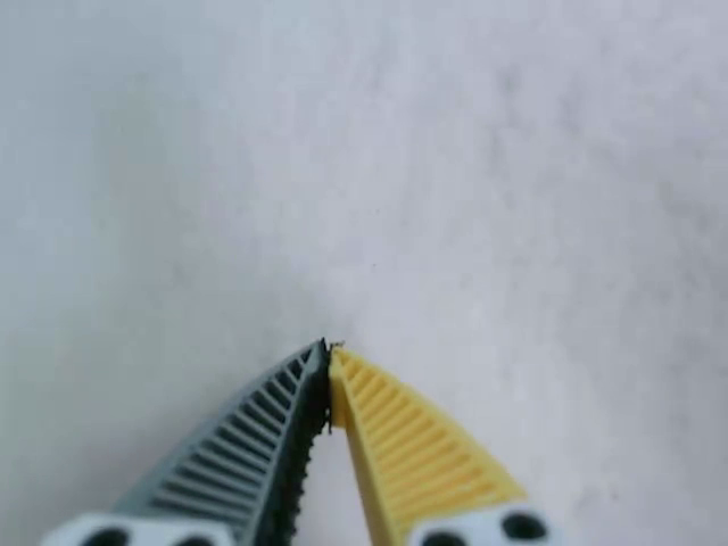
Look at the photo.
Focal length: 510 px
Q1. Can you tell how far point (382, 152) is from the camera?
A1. 7.6 inches.

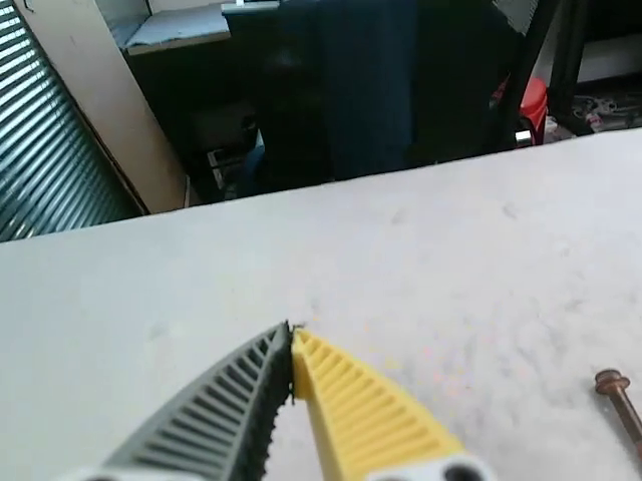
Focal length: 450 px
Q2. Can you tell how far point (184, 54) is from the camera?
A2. 67.9 inches.

